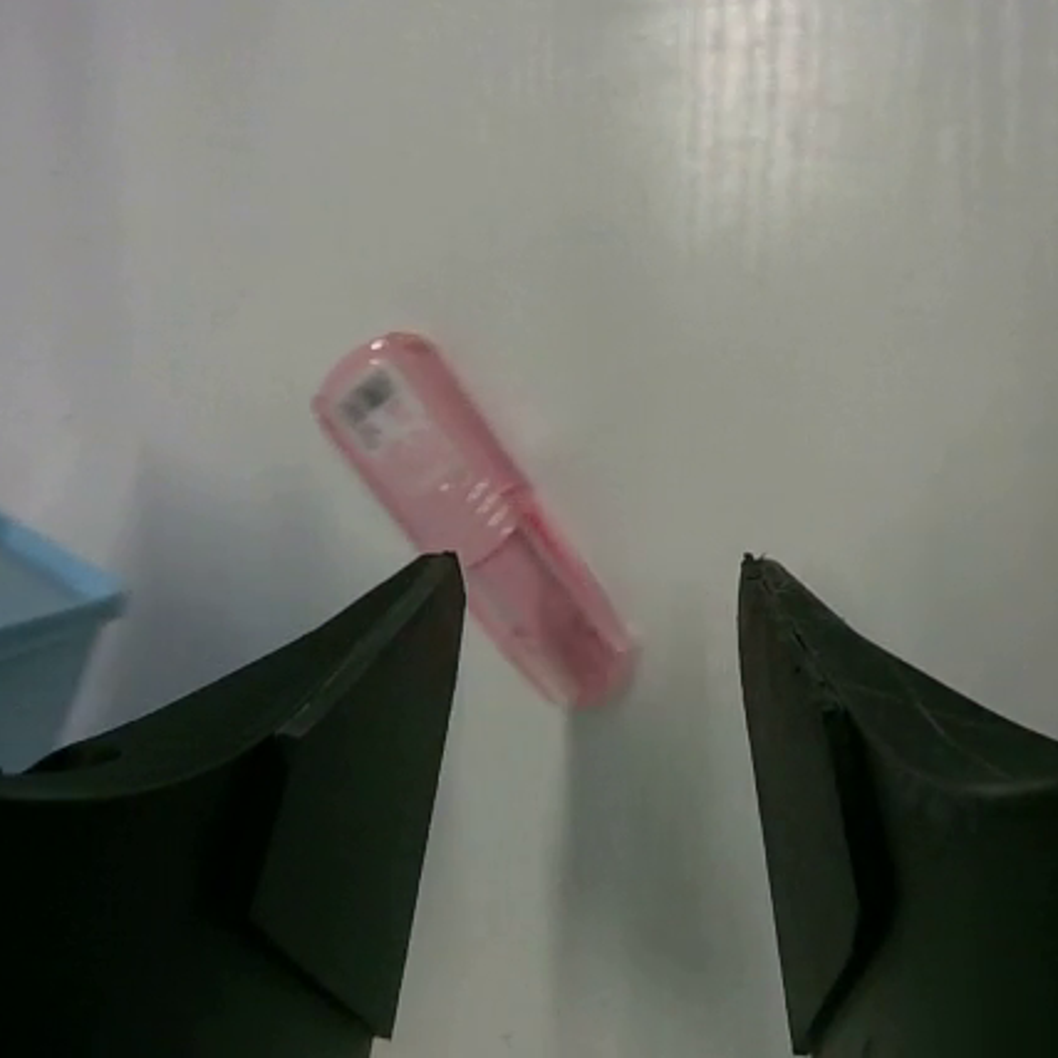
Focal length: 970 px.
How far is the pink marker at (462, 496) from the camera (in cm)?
20.3
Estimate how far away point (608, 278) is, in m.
0.192
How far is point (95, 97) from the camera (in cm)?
21.3
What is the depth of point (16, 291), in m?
0.224
